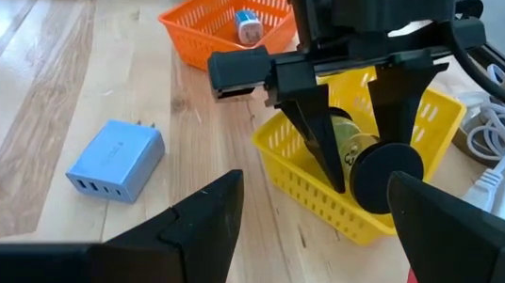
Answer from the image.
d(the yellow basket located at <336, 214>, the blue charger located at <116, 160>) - 16.4cm
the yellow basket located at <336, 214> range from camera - 20.8cm
